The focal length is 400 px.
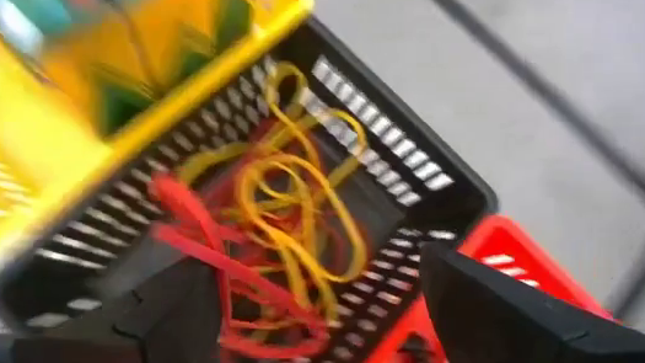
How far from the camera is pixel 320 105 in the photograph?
0.186 m

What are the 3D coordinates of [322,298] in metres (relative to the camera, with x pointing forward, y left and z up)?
(0.177, 0.000, -0.052)

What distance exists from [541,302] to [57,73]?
12.4 cm

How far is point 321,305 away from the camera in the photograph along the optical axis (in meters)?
0.177

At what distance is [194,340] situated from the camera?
76 millimetres

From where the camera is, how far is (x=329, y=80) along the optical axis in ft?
0.567

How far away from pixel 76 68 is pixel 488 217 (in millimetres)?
145

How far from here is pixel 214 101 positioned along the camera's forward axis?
0.153m

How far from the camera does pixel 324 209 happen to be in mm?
189

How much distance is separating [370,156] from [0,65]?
0.182m

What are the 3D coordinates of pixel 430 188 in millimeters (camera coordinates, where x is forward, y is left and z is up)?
(176, -46, -3)

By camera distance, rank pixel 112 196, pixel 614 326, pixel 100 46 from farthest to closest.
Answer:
pixel 112 196 > pixel 100 46 > pixel 614 326

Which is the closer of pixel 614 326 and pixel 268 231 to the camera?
pixel 614 326

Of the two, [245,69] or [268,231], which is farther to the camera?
[268,231]

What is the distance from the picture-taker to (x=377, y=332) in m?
0.142

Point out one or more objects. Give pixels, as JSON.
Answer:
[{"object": "black mesh basket", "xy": [397, 192]}]

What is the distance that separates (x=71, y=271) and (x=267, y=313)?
0.082 m

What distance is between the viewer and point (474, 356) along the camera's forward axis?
0.082 m
